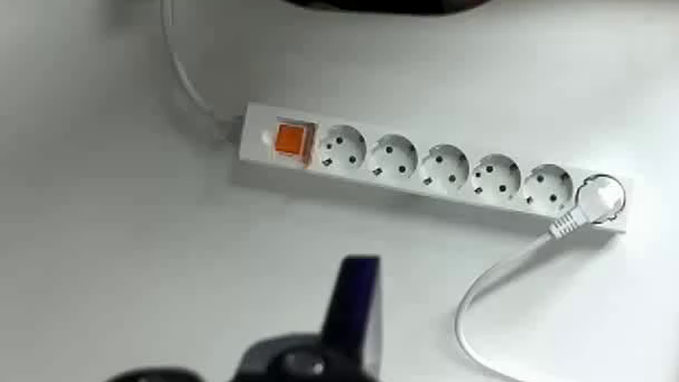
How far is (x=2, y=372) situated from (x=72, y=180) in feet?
0.589

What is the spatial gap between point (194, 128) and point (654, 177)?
15.49 inches

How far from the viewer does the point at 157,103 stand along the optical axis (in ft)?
2.408

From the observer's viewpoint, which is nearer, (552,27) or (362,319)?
(362,319)

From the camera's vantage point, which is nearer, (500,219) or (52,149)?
(500,219)

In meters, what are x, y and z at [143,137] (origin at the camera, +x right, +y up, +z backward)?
(-0.165, 0.046, -0.737)

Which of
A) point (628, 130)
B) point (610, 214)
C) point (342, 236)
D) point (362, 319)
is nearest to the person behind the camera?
point (362, 319)

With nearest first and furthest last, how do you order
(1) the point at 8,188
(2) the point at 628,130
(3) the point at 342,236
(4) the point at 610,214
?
1. (4) the point at 610,214
2. (2) the point at 628,130
3. (3) the point at 342,236
4. (1) the point at 8,188

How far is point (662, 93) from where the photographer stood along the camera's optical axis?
65.8 cm

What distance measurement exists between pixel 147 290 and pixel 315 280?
14.7cm

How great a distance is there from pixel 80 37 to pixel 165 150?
0.122m

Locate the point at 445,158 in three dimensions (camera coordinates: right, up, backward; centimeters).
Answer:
(8.6, 2.6, -66.2)

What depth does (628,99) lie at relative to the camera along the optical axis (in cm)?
66.3

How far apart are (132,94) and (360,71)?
0.647 feet

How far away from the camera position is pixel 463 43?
27.03 inches

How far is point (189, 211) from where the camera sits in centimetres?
73.2

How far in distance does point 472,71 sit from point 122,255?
0.341 metres

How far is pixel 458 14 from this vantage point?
68.7cm

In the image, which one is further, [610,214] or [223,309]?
[223,309]

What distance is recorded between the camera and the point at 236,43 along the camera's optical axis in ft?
2.362

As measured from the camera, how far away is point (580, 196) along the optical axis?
62.7 centimetres

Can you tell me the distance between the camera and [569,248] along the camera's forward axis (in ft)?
2.208

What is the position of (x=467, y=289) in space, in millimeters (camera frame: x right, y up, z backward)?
(109, -84, -689)
